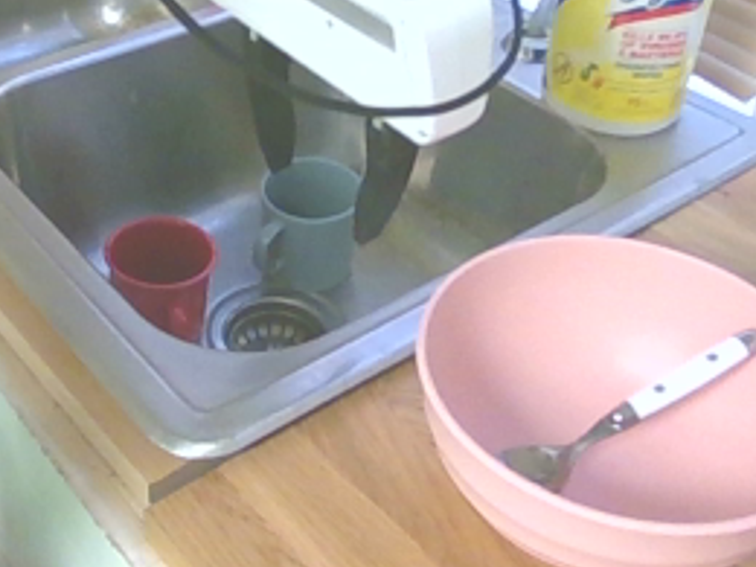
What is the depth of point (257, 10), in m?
0.625
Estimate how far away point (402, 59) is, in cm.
53.1
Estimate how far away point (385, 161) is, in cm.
58.9
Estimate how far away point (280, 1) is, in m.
0.603
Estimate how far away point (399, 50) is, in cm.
53.1
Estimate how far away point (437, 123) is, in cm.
52.9
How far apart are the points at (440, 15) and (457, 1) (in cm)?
1.2
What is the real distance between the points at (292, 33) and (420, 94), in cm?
10.3
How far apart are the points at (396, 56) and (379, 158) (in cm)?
7.1
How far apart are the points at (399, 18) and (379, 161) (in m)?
0.096
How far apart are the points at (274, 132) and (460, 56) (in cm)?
17.8
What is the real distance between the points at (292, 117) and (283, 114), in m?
0.008
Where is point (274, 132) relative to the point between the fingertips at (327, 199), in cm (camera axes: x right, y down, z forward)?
-3.0, -3.9, 0.7
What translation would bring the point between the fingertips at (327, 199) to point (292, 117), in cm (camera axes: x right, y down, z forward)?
-2.0, -4.8, 1.0
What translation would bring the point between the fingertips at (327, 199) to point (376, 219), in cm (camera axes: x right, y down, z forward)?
2.2, 1.1, -4.7
